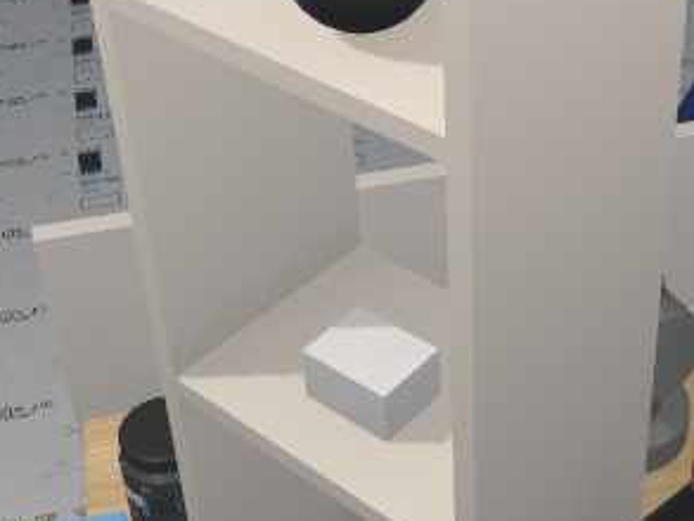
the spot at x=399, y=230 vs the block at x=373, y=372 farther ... spot at x=399, y=230
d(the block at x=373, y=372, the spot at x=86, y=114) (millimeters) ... 2057
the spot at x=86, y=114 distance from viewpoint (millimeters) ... 2723
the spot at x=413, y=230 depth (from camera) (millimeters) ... 1175
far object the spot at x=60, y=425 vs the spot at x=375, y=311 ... spot at x=60, y=425
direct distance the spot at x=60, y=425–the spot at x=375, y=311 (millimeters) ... 1308
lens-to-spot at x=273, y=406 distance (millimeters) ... 797
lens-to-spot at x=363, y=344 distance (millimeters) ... 780
